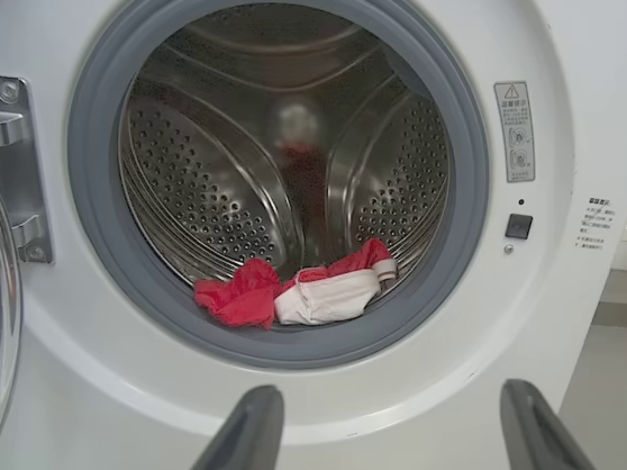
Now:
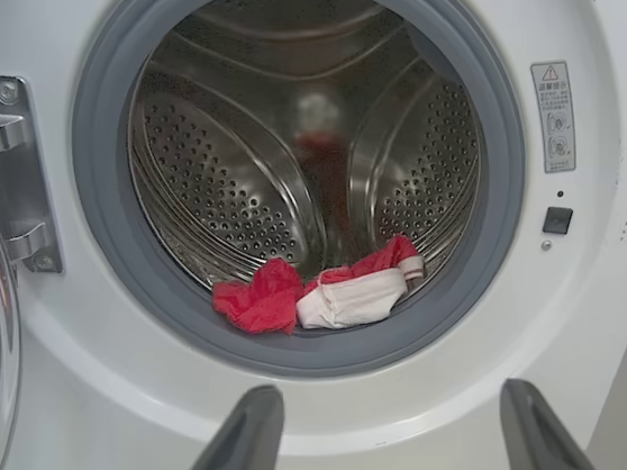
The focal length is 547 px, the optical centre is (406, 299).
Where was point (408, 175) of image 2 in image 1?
[384, 185]
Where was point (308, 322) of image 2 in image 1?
[285, 318]
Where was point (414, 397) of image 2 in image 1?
[384, 391]
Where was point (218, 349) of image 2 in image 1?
[200, 340]
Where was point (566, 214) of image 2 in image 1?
[527, 220]
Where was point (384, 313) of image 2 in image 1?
[358, 311]
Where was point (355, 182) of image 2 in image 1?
[333, 190]
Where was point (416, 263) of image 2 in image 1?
[389, 266]
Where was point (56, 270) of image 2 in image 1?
[46, 260]
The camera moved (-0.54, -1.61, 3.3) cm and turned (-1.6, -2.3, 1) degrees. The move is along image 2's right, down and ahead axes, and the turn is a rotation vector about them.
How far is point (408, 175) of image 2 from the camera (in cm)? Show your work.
Same point in image 1: (384, 185)
Lens distortion: small
Without the rotation = (384, 185) rotated by (1.6, 2.3, -1) degrees = (404, 169)
Shift in y = 169 − 175 = -6 px, too small to triangulate
Estimated depth ≈ 76.1 cm
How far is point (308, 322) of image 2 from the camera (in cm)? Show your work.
Same point in image 1: (285, 318)
Lens distortion: small
Without the rotation = (285, 318) rotated by (1.6, 2.3, -1) degrees = (308, 305)
Shift in y = 305 − 322 = -17 px
Pixels from centre = 305 − 299 = 6 px
Depth = (focal length × move down − pixels from centre × move ahead) ÷ shift = (547 × (-1.61) − 6 × 3.3) ÷ (-17) = (-880.67 − 19.8) ÷ (-17) = -900.47 ÷ (-17) = 53.0 cm
